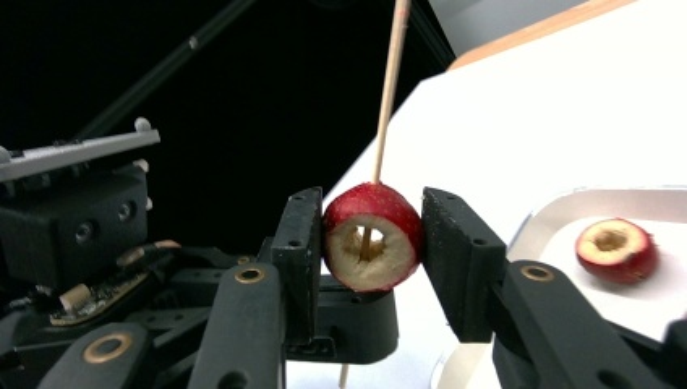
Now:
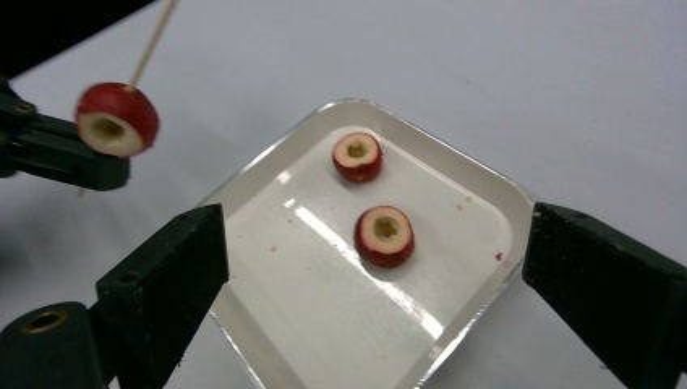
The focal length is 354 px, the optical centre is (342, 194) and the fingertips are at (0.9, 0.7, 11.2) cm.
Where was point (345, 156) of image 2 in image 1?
[597, 252]
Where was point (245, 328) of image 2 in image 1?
out of view
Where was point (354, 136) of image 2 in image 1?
[595, 228]
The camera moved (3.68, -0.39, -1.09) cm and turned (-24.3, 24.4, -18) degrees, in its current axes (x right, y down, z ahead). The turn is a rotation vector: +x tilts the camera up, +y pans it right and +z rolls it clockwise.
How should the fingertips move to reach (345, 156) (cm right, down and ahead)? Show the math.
In image 1: (597, 252)
Lens distortion: small
With the camera's turn undone = (597, 252) rotated by (24.3, -24.4, 18) degrees = (410, 145)
Disparity in x = 410 − 345 = 65 px
Pixels from centre = 410 − 342 = 68 px
Depth = (focal length × move right − pixels from centre × move ahead) / disparity = (354 × 3.68 − 68 × (-1.09)) / 65 = (1302.72 − (-74.12)) / 65 = 1376.84 / 65 = 21.2 cm
Right of the camera = (x − centre x) × depth / focal length = (345 − 342) × 21.2 / 354 = 0.2 cm
Down from the camera = (y − centre y) × depth / focal length = (156 − 194) × 21.2 / 354 = -2.3 cm
From the fingertips = (right, down, depth) − fingertips = (0.2, -2.3, 21.2) − (0.9, 0.7, 11.2) = (-0.7, -3.0, 10.0) cm
Would closing now pinch that exact spot? no
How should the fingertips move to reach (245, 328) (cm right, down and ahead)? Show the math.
In image 1: out of view, so can't triangulate
Depth by eye ≈ 17.7 cm
Right of the camera = (x − centre x) × depth / focal length = (245 − 342) × 17.7 / 354 = -4.8 cm
Down from the camera = (y − centre y) × depth / focal length = (328 − 194) × 17.7 / 354 = 6.7 cm
From the fingertips = (right, down, depth) − fingertips = (-4.8, 6.7, 17.7) − (0.9, 0.7, 11.2) = (-5.7, 6.0, 6.5) cm
Would closing now pinch that exact spot? no
